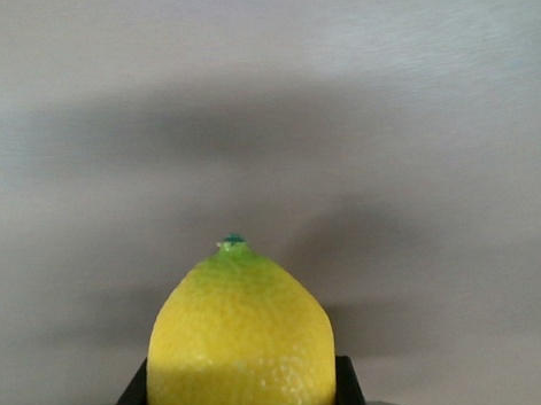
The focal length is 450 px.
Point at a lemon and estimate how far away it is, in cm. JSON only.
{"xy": [242, 371], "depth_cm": 11.7}
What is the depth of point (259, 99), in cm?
17.4
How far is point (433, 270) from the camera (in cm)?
18.4
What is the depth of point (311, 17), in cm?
16.4
